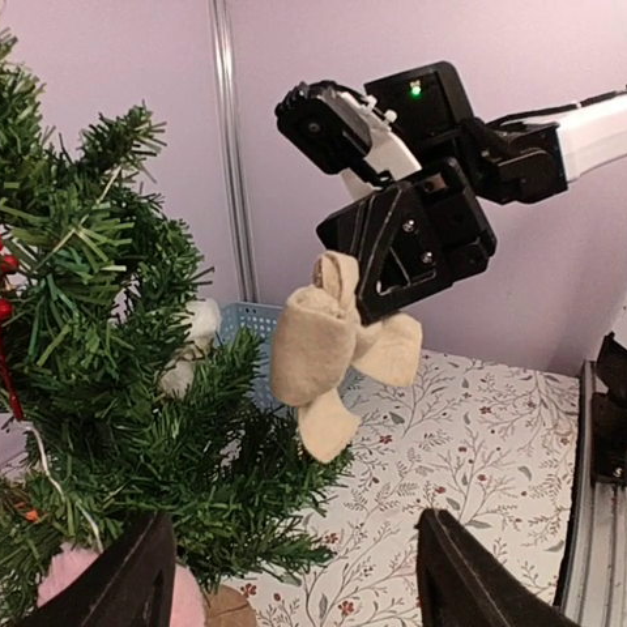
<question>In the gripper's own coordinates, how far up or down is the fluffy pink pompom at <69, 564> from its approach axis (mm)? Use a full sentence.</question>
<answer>The gripper's vertical error to the fluffy pink pompom at <69, 564>, expressed in its own frame, is 46 mm down.</answer>
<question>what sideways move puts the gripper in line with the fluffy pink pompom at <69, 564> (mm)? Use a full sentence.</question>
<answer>The lateral offset of the fluffy pink pompom at <69, 564> from the gripper fingertips is 78 mm to the left.</answer>
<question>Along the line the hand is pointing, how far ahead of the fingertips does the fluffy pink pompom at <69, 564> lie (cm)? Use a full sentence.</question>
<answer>The approach depth from the fingertips to the fluffy pink pompom at <69, 564> is about 1.0 cm.</answer>
